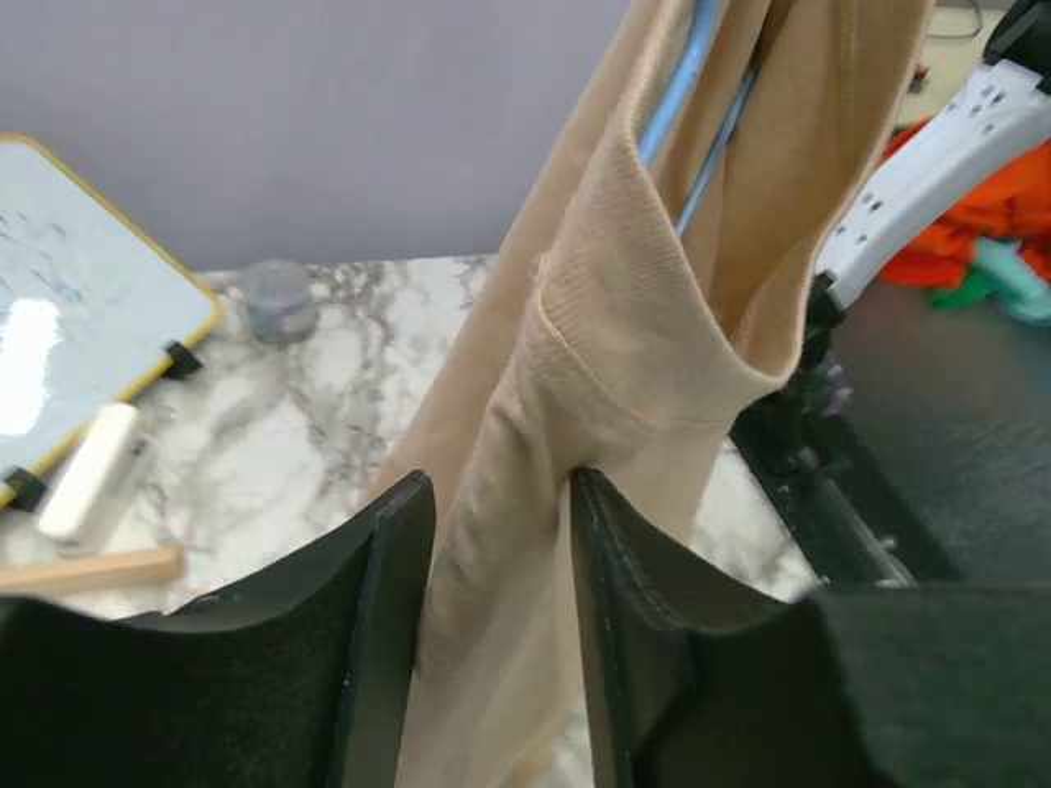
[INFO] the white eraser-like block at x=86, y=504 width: 4.9 centimetres
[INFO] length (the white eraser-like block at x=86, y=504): 10.2 centimetres
